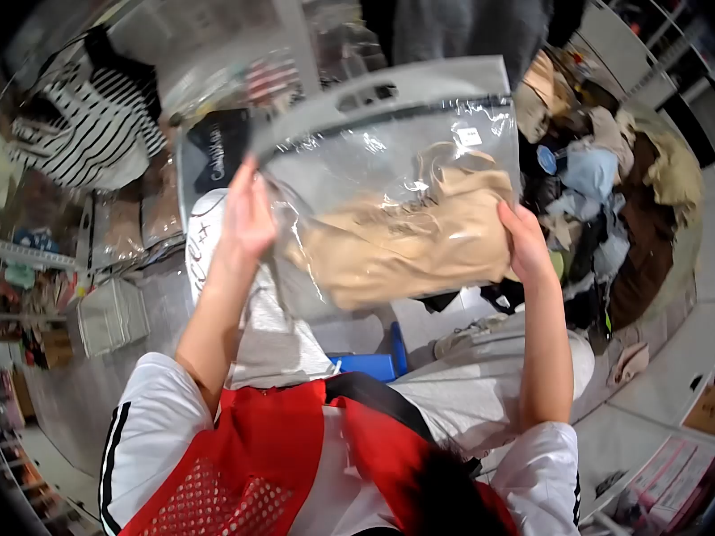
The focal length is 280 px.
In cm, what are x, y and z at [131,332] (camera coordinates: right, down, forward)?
(-75.9, 21.5, 67.1)

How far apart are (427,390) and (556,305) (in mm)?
243

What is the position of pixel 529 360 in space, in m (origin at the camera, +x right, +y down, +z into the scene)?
(0.226, 0.123, 0.298)

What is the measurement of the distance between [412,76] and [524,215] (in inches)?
8.34

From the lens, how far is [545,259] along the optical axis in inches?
10.91

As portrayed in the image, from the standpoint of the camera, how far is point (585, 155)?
0.452m

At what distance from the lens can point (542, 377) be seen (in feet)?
0.888

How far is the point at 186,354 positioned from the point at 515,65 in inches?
27.64

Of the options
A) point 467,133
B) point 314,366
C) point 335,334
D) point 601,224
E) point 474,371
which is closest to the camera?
point 467,133

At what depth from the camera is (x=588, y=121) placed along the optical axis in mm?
436

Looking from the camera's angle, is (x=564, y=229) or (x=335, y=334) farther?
(x=335, y=334)

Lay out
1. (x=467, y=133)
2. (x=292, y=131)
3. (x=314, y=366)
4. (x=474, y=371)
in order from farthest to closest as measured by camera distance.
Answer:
(x=314, y=366)
(x=474, y=371)
(x=292, y=131)
(x=467, y=133)

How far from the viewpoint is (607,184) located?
0.428m

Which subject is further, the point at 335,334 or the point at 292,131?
the point at 335,334

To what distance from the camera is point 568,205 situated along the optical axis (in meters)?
0.529

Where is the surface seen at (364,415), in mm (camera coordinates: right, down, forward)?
(7, 160, 269)

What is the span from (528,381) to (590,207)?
0.548 meters

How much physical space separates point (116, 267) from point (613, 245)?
142.2 cm

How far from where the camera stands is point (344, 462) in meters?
0.208

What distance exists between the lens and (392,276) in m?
0.319

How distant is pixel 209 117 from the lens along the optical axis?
0.581 m

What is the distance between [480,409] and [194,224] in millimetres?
502

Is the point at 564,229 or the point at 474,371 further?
the point at 564,229
